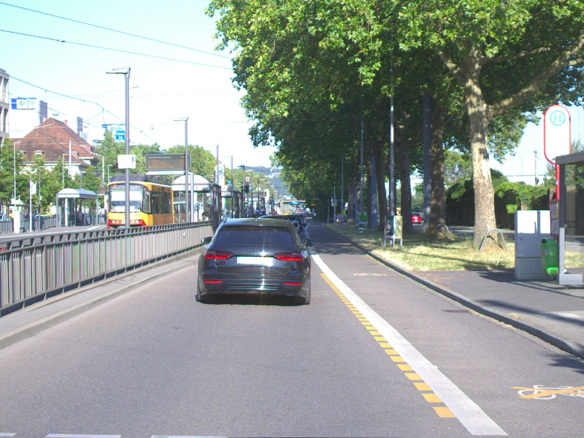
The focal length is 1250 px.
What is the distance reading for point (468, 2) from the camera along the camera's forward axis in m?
31.0

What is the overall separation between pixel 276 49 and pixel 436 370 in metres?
24.6

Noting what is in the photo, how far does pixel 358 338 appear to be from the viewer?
50.0ft

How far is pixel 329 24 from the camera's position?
1309 inches

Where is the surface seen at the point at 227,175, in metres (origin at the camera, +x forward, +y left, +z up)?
(64.18, 3.30, 2.22)

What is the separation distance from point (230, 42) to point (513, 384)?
35.0 metres

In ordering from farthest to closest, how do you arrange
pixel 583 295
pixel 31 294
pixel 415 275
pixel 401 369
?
pixel 415 275 → pixel 583 295 → pixel 31 294 → pixel 401 369

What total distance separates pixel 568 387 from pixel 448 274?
1785cm

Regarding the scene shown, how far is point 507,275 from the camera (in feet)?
90.5

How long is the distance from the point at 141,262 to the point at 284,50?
10877mm

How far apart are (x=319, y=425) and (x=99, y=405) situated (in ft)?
6.04

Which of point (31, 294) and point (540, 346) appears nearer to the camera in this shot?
point (540, 346)

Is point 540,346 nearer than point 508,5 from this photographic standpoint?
Yes

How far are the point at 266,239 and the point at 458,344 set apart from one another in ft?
18.0

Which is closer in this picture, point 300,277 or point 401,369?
point 401,369

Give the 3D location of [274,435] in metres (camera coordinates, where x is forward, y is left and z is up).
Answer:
(8.55, 0.12, -1.47)

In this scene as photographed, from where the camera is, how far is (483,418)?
9.39 meters

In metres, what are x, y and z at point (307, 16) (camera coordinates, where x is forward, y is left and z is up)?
(34.71, -0.43, 5.58)

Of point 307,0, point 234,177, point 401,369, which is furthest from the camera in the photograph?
point 234,177

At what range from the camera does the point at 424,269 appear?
3088 centimetres

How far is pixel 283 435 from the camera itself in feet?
28.1

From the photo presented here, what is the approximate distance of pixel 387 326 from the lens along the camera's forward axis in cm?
1671

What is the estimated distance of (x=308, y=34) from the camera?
119ft
